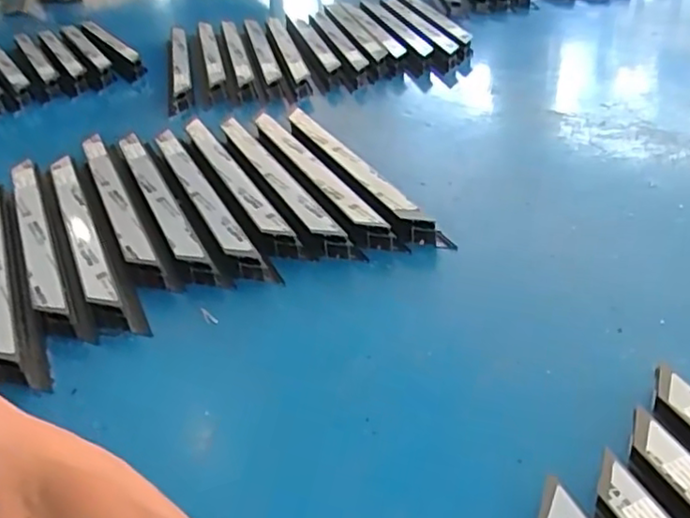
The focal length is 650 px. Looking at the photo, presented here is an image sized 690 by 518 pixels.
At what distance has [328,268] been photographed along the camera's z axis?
0.99 m

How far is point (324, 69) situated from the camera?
1625mm

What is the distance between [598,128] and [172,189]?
84.0 centimetres

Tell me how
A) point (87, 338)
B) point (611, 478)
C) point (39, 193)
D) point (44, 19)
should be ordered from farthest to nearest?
point (44, 19) → point (39, 193) → point (87, 338) → point (611, 478)

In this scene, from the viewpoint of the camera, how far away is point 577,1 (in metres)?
2.03

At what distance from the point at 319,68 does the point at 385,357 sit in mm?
969

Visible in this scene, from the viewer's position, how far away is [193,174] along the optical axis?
1.17m

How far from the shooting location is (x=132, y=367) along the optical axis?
0.90 metres

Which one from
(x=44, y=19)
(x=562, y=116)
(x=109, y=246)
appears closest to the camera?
(x=109, y=246)

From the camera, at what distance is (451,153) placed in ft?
4.26

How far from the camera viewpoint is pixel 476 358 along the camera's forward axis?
836mm

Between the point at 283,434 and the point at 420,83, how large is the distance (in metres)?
1.06

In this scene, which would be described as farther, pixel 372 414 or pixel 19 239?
pixel 19 239

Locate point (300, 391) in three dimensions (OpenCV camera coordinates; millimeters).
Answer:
(-57, 171, 845)

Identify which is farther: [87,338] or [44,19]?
[44,19]

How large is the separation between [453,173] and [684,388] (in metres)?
0.65

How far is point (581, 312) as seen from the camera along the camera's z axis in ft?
2.85

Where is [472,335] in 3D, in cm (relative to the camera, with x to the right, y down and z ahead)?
(17.3, 10.4, 87.4)

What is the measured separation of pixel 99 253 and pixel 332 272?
0.34 m

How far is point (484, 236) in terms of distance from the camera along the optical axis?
101.1 centimetres

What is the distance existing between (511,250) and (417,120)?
0.54 m

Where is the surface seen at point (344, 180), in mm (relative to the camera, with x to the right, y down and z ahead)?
(0, -133, 1109)

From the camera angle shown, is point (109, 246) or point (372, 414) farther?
point (109, 246)
